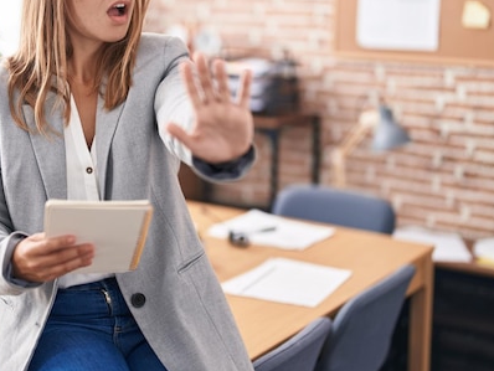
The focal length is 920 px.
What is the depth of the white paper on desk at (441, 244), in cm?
419.1
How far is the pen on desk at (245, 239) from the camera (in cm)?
332.6
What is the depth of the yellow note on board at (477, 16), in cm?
475.4
